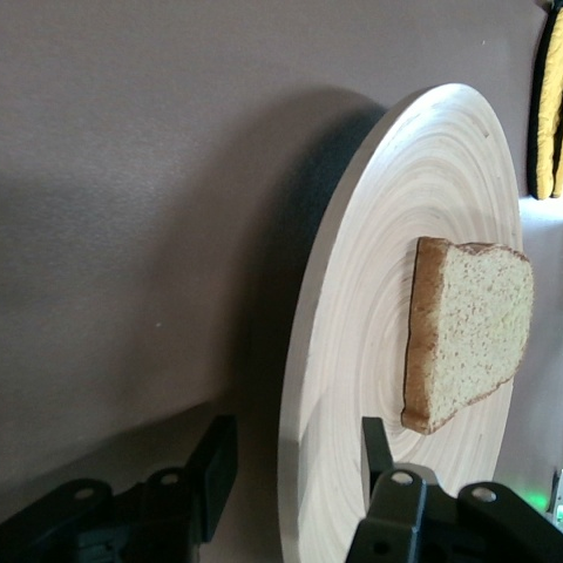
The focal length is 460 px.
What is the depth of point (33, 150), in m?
0.113
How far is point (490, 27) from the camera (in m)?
0.403
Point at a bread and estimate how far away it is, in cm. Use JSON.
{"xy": [468, 321], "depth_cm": 29.3}
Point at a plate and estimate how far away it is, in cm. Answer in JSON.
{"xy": [415, 236], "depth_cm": 26.2}
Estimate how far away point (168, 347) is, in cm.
15.1
